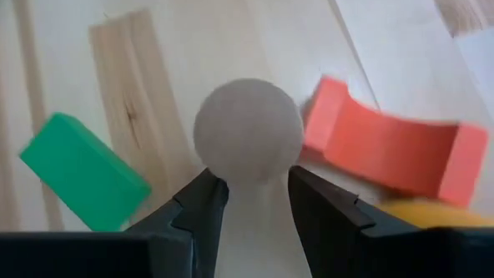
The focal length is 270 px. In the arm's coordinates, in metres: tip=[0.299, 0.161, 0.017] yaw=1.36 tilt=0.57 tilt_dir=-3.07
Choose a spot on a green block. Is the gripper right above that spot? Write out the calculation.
Green block: at (81, 171)
Going straight down, the gripper lands at: (257, 176)
Gap right in the image ≈ -0.082 m
Gap up in the image ≈ 0.002 m
Image right, in the arm's axes = (cos(yaw), sin(yaw)) = (cos(1.36), sin(1.36)) = (0.209, 0.978)
Image up, in the arm's axes = (-sin(yaw), cos(yaw)) = (-0.978, 0.209)
Move = gap right * image right + gap up * image up = -0.082 * (0.209, 0.978) + 0.002 * (-0.978, 0.209) = (-0.019, -0.080) m
Goal = tip + move = (0.299, 0.161) + (-0.019, -0.080) = (0.280, 0.081) m
Distance to move = sqrt((-0.019)^2 + (-0.080)^2) = 0.082 m
Lined up (within 0.02 m)? 0.082 >= 0.02, so no
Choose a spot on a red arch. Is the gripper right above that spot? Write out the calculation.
Red arch: at (393, 148)
Going straight down, the gripper lands at: (257, 176)
Gap right in the image ≈ 0.055 m
Gap up in the image ≈ 0.011 m
Image right, in the arm's axes = (cos(yaw), sin(yaw)) = (cos(1.36), sin(1.36)) = (0.209, 0.978)
Image up, in the arm's axes = (-sin(yaw), cos(yaw)) = (-0.978, 0.209)
Move = gap right * image right + gap up * image up = 0.055 * (0.209, 0.978) + 0.011 * (-0.978, 0.209) = (0.001, 0.056) m
Goal = tip + move = (0.299, 0.161) + (0.001, 0.056) = (0.300, 0.217) m
Distance to move = sqrt(0.001^2 + 0.056^2) = 0.056 m
Lined up (within 0.02 m)? 0.056 >= 0.02, so no
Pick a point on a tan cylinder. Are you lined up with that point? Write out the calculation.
Tan cylinder: at (247, 132)
Going straight down, the gripper lands at: (257, 176)
Gap right in the image ≈ 0.001 m
Gap up in the image ≈ 0.011 m
Image right, in the arm's axes = (cos(yaw), sin(yaw)) = (cos(1.36), sin(1.36)) = (0.209, 0.978)
Image up, in the arm's axes = (-sin(yaw), cos(yaw)) = (-0.978, 0.209)
Move = gap right * image right + gap up * image up = 0.001 * (0.209, 0.978) + 0.011 * (-0.978, 0.209) = (-0.011, 0.003) m
Goal = tip + move = (0.299, 0.161) + (-0.011, 0.003) = (0.288, 0.164) m
Distance to move = sqrt((-0.011)^2 + 0.003^2) = 0.011 m
Lined up (within 0.02 m)? 0.011 < 0.02, so yes
